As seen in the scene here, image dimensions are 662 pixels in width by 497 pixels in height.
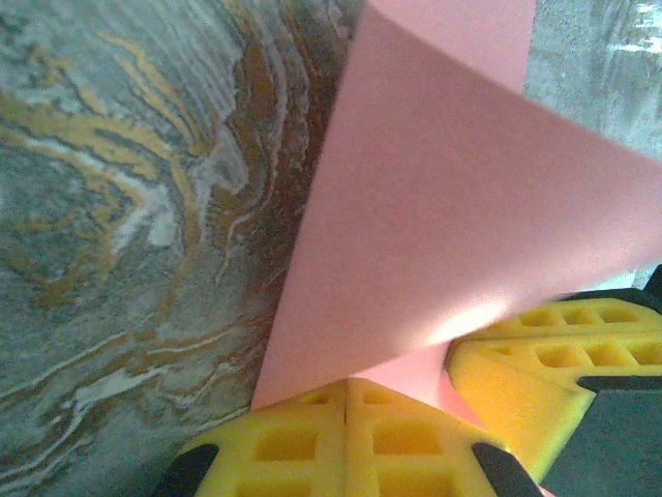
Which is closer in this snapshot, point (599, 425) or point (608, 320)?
point (599, 425)

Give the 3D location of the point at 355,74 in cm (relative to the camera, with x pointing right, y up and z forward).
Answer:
(0.3, 2.8, 6.4)

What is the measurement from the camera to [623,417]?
0.100m

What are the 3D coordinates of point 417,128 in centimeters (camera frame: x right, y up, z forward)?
(1.6, 2.3, 7.8)

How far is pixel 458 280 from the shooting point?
119 millimetres

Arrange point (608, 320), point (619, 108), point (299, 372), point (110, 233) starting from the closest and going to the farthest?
point (110, 233), point (299, 372), point (608, 320), point (619, 108)

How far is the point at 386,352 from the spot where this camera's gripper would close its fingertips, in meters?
0.017

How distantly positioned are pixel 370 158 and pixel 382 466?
1.94 inches

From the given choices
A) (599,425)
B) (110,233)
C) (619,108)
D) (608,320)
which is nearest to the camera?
(110,233)

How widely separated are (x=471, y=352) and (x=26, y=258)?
0.375ft

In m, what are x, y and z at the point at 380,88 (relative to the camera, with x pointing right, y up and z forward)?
(0.007, 0.027, 0.069)

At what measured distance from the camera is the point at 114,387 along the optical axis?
0.175 feet

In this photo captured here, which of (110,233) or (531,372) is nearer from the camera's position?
(110,233)

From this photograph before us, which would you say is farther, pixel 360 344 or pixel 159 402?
pixel 360 344

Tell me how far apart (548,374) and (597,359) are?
0.78 inches

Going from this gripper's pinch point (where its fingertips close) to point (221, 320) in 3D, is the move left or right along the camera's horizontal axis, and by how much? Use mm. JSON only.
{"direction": "left", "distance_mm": 19}

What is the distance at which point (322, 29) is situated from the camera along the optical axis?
59mm

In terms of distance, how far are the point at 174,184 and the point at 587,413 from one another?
11.0 centimetres

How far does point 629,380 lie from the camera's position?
101 mm

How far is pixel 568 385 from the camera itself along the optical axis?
10.3 cm

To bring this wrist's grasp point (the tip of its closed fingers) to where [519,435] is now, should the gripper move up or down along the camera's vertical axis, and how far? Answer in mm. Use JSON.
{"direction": "down", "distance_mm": 18}

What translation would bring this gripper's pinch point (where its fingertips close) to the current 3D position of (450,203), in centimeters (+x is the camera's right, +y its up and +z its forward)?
(2.6, 4.6, 0.5)

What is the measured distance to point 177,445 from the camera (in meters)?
0.064

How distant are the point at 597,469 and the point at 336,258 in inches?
3.79

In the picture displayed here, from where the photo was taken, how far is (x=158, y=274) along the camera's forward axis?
0.053m

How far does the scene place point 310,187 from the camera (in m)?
0.068

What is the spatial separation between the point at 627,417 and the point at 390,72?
0.332 ft
